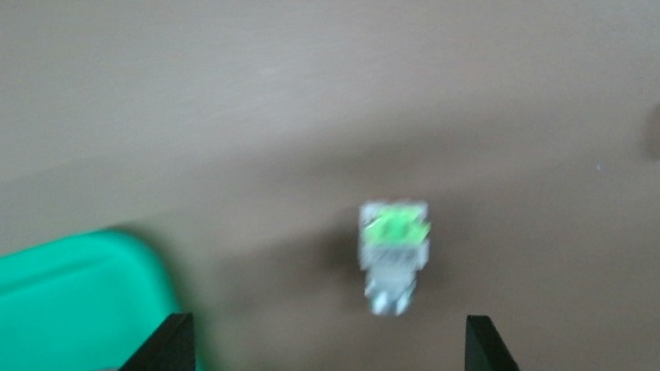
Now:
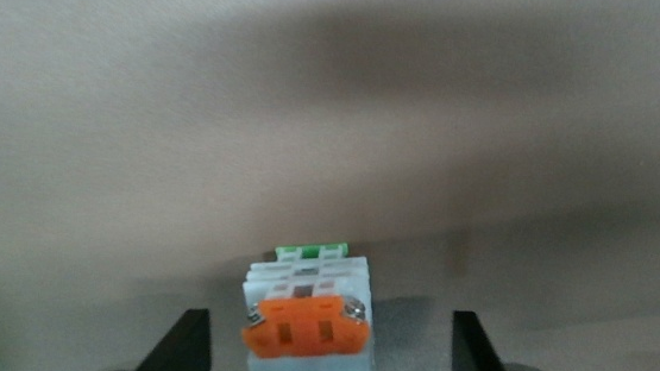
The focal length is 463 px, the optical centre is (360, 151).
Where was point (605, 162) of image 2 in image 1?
[603, 326]
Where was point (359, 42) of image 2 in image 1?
[497, 289]
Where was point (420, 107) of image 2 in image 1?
[523, 313]
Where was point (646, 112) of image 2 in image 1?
[616, 303]
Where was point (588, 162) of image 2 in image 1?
[596, 327]
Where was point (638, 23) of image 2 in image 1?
[605, 269]
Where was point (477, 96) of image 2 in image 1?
[546, 305]
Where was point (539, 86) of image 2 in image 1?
[571, 298]
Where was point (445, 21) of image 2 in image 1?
[530, 277]
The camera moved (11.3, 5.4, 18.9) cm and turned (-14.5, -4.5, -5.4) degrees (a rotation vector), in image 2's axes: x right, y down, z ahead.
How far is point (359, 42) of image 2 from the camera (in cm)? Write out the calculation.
Same point in image 1: (497, 289)
Lens distortion: small
With the camera's turn undone = (497, 289) rotated by (14.5, 4.5, 5.4) degrees = (522, 183)
Disparity in x = 522 − 359 = 163 px
Pixels from centre = 522 − 360 = 162 px
Depth = (focal length × move right − pixels from centre × move ahead) ÷ disparity = (463 × 11.3 − 162 × 18.9) ÷ 163 = (5231.9 − 3061.8) ÷ 163 = 2170.1 ÷ 163 = 13.3 cm
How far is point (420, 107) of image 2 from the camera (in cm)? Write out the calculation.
Same point in image 1: (523, 313)
Lens distortion: small
With the camera's turn undone = (523, 313) rotated by (14.5, 4.5, 5.4) degrees = (544, 208)
Disparity in x = 544 − 420 = 124 px
Pixels from centre = 544 − 360 = 184 px
Depth = (focal length × move right − pixels from centre × move ahead) ÷ disparity = (463 × 11.3 − 184 × 18.9) ÷ 124 = (5231.9 − 3477.6) ÷ 124 = 1754.3 ÷ 124 = 14.1 cm
